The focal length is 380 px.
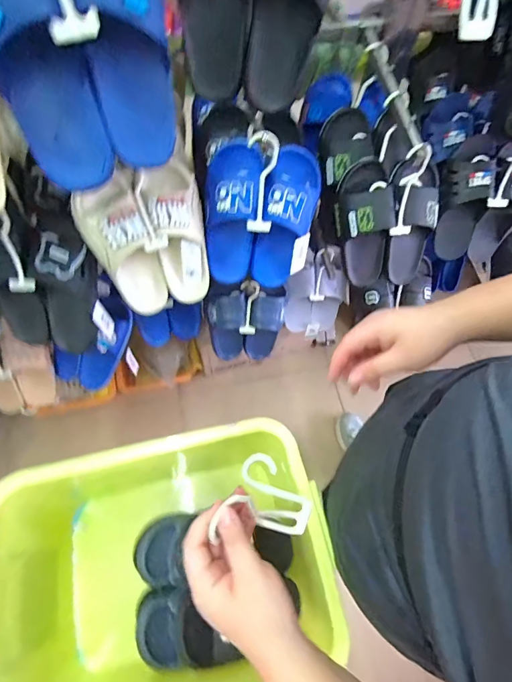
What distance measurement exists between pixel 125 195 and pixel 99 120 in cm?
21.3

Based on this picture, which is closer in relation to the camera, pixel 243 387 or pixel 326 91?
pixel 326 91

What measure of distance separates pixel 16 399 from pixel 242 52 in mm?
957

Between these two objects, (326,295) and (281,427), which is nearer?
(281,427)

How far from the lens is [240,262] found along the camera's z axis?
78.0 cm

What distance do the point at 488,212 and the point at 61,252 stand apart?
0.85 metres

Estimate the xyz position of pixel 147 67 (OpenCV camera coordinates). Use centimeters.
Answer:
(-12.1, -30.5, 41.9)

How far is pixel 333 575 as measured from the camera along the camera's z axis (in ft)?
1.84

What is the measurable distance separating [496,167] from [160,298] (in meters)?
0.73

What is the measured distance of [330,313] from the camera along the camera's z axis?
1102 millimetres

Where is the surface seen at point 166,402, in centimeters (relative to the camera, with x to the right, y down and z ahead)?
(-36.3, 24.9, 152.2)

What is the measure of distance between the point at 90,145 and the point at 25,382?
2.422 feet

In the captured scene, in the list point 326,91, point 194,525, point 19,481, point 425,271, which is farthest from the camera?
point 425,271

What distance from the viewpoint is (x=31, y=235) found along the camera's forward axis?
676 millimetres

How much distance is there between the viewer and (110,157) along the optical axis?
453 mm

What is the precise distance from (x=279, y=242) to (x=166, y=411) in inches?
40.61

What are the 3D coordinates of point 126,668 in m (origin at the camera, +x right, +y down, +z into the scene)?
(-0.247, 0.627, 0.717)

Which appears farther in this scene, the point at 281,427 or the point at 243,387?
the point at 243,387

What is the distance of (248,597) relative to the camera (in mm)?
305

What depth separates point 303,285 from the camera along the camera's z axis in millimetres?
1033

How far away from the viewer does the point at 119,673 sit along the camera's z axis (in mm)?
705

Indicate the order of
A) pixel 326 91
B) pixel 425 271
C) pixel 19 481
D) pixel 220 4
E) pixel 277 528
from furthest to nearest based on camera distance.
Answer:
pixel 425 271
pixel 326 91
pixel 19 481
pixel 220 4
pixel 277 528

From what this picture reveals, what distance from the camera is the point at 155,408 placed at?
1523 millimetres
